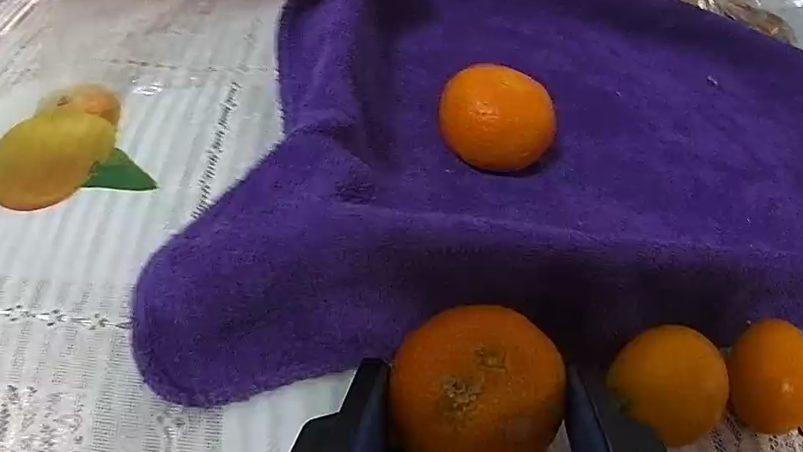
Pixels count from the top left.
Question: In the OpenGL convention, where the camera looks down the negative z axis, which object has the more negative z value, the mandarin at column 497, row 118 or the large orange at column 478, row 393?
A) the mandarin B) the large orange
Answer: A

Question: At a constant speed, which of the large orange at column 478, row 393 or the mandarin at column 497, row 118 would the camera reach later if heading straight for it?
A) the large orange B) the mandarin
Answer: B

